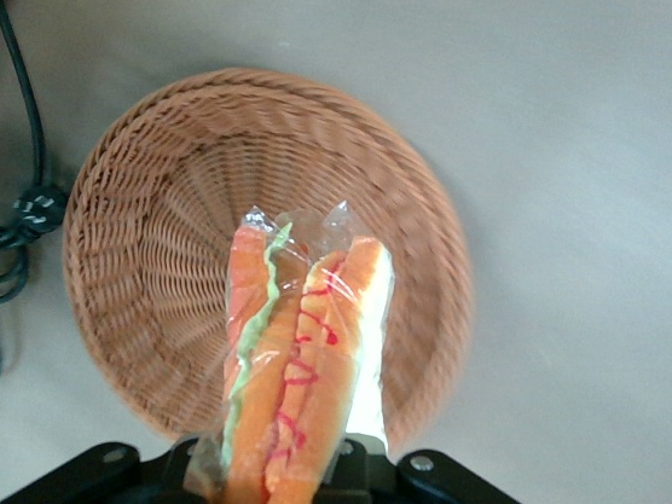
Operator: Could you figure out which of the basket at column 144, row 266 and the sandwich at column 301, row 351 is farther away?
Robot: The basket
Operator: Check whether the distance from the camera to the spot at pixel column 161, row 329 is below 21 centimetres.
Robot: No
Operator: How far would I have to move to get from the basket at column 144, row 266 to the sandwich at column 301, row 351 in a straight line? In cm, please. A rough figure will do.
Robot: 30 centimetres
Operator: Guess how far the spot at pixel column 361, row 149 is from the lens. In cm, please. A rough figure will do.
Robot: 29 centimetres
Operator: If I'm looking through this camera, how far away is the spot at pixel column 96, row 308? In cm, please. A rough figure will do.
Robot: 36 centimetres
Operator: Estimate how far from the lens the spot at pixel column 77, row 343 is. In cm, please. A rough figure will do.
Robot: 43 centimetres
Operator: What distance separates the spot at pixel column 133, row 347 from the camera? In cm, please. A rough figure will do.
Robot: 38 centimetres
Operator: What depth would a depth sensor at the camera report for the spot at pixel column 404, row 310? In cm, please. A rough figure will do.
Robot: 34 centimetres
